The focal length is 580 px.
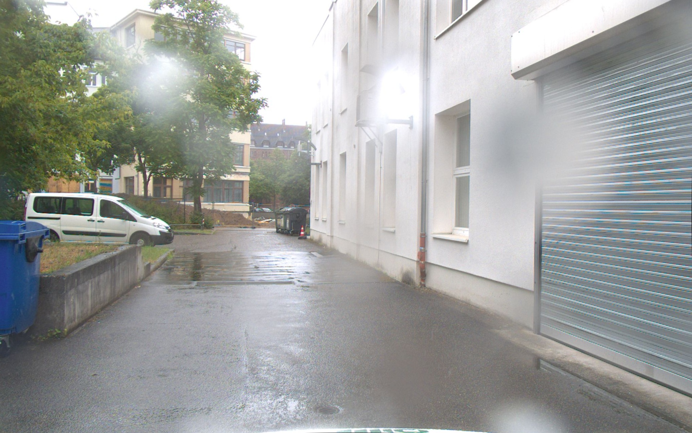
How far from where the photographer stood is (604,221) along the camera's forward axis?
6366mm

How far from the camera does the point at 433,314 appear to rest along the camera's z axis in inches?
346

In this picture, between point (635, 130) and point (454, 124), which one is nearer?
point (635, 130)

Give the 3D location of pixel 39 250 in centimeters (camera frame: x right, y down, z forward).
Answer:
(-329, 38, 612)

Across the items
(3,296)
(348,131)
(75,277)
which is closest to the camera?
(3,296)

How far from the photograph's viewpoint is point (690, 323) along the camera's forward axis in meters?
5.19

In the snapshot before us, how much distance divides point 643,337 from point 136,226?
17753mm

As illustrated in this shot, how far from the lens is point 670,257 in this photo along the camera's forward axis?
5.43m

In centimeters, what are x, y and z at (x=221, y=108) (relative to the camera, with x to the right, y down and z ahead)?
(-815, -623, 3633)

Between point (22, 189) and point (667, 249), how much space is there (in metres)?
11.7

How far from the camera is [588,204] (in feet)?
21.7

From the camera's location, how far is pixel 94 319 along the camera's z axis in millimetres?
8004

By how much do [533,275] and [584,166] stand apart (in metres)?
1.76

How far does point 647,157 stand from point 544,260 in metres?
2.18

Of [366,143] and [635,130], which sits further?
[366,143]

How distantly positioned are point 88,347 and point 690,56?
21.6 feet

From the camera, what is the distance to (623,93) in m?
6.03

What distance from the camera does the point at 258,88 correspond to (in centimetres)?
4005

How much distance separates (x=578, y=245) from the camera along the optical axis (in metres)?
6.76

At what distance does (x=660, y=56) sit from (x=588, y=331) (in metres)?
2.91

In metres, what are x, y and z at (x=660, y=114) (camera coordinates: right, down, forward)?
(2.93, -0.89, 5.52)

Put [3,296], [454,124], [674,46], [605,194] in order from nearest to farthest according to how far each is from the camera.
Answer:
[674,46] → [3,296] → [605,194] → [454,124]

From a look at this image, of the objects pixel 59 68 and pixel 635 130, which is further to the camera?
pixel 59 68
